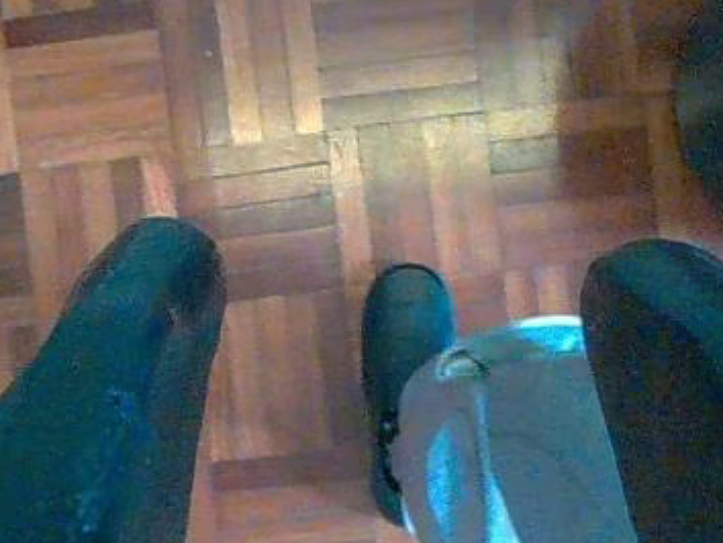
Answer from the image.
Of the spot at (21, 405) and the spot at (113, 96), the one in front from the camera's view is the spot at (21, 405).
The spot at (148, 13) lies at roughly 24.7 in from the camera.
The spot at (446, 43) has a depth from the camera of 24.9 in.
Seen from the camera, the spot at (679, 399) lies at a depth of 3.1 in.
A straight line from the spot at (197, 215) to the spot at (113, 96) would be 4.4 in long.
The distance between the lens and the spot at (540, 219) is 25.2 in.
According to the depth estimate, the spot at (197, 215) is 25.1 in from the camera.
